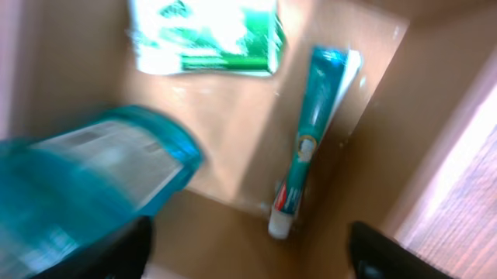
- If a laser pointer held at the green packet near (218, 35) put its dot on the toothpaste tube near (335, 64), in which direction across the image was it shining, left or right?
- right
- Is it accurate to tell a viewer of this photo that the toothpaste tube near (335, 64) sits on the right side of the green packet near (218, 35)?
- yes
